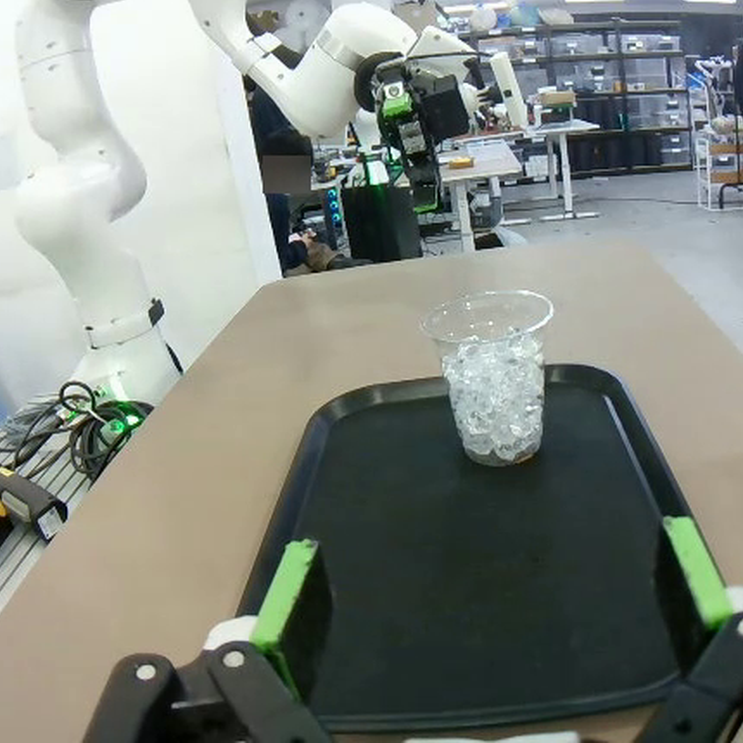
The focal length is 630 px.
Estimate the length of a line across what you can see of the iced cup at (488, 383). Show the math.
True size ≈ 11.9 cm
Endpoints: (488, 291), (488, 465)
Size in the image = 465 - 291 = 174 px
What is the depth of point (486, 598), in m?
0.314
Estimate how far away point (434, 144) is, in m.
0.596
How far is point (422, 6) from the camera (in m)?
5.236
